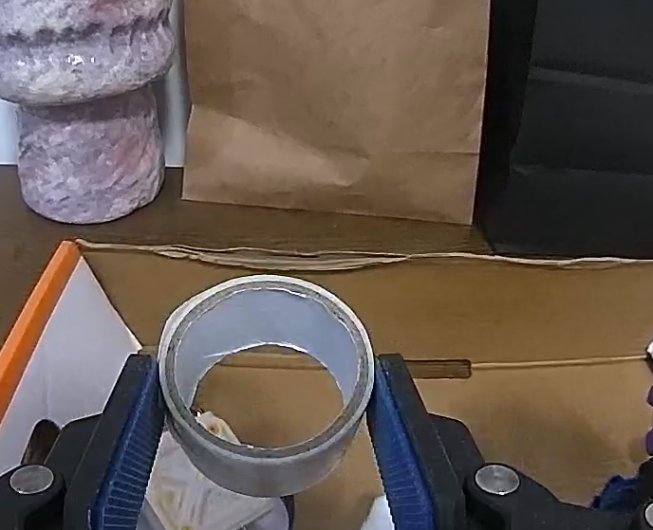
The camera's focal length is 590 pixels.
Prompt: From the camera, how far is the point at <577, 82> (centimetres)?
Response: 32.1 cm

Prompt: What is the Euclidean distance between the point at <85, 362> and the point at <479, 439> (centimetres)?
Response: 17.6 cm

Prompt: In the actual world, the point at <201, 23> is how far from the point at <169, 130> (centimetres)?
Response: 9.2 cm

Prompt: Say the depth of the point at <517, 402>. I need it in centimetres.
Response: 27.3 cm

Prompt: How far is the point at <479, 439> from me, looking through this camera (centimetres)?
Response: 25.5 cm

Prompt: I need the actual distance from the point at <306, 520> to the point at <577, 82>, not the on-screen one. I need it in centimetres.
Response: 28.3 cm

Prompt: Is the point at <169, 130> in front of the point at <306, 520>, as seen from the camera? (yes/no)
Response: no

